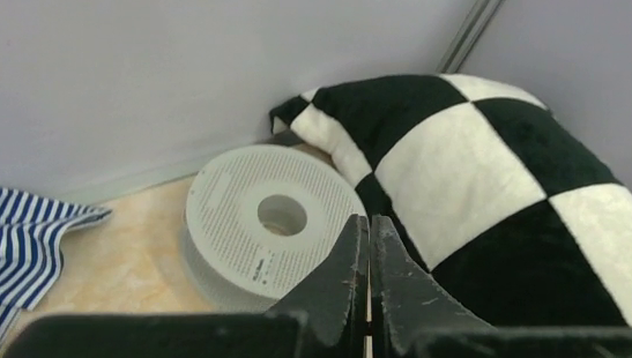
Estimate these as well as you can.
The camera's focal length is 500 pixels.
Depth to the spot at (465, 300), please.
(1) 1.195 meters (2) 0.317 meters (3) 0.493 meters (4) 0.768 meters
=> 3
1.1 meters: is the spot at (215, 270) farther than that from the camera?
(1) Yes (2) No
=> 2
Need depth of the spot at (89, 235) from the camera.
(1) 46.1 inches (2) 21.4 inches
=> 2
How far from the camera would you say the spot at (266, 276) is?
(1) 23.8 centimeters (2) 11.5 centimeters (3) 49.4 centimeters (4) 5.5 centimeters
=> 3
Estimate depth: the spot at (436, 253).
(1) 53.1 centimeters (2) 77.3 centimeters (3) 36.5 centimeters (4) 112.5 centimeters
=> 1
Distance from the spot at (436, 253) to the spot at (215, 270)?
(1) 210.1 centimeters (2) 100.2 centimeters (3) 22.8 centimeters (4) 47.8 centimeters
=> 3
